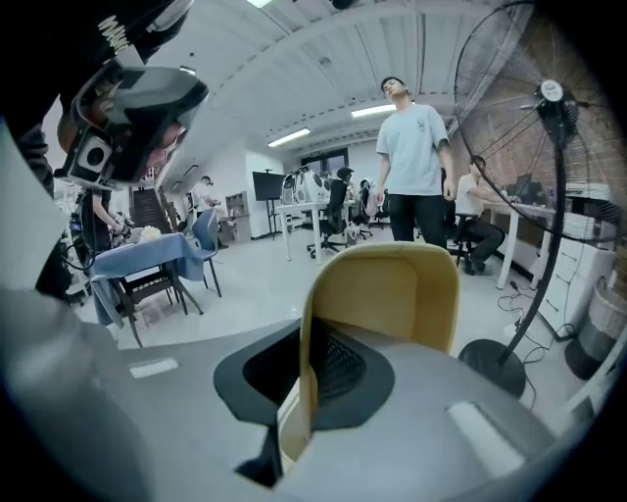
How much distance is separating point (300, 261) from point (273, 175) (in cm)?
267.5

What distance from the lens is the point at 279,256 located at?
89.11 inches

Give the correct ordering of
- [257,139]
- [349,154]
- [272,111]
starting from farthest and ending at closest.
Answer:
[349,154]
[257,139]
[272,111]

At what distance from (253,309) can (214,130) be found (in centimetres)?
378.1

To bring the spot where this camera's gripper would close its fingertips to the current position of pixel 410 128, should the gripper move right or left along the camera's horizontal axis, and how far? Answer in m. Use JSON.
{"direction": "right", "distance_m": 0.662}

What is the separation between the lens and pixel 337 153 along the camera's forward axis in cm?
413.9

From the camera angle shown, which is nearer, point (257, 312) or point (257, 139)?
point (257, 312)

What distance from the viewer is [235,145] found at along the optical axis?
312.7cm

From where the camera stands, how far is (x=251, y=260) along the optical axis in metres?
2.181

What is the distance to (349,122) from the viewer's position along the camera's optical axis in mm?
2866

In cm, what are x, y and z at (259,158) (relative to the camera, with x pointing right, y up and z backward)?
(-142.7, 232.6, -346.7)

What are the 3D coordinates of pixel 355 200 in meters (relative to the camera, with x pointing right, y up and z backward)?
(0.803, 0.868, -2.694)

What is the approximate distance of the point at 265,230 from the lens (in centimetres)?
395.2

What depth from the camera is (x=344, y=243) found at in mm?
2235

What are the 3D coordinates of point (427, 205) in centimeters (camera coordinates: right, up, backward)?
(75.8, 26.9, -81.7)

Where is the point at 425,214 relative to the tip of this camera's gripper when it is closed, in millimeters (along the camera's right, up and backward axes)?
(767, 267, -740)

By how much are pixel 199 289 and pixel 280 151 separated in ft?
14.269

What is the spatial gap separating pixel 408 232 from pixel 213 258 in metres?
2.905

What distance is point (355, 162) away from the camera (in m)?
3.933

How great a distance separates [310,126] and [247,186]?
2066 millimetres

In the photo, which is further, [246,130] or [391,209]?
[246,130]

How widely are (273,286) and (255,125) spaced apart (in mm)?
3579

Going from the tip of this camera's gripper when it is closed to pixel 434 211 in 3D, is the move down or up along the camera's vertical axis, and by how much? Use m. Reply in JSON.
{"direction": "up", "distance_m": 0.282}

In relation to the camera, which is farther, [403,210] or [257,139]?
[257,139]

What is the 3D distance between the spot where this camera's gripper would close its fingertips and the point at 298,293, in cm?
119.1

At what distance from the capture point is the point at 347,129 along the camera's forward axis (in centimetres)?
301.4

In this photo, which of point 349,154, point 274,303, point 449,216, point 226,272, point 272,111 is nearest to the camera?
point 274,303
